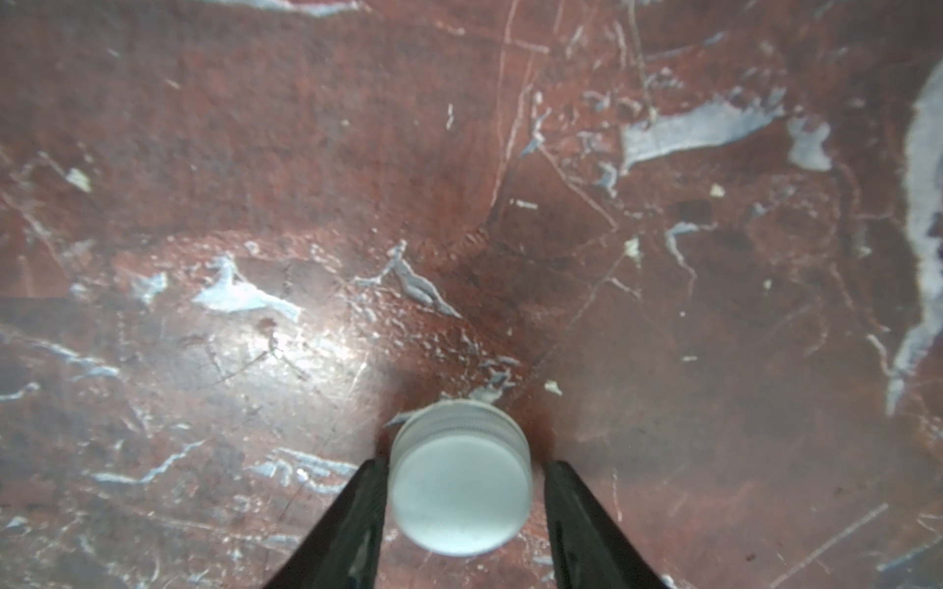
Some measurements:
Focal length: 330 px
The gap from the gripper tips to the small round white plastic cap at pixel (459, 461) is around 0.014 m.
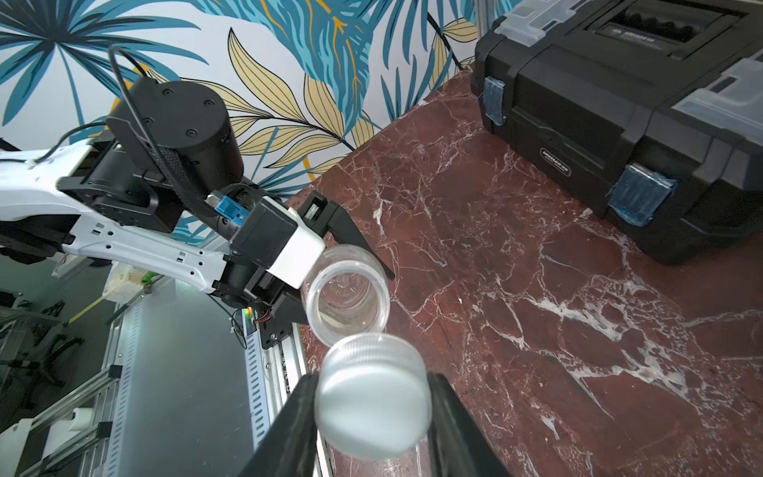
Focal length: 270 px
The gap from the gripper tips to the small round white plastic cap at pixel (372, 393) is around 0.016 m.
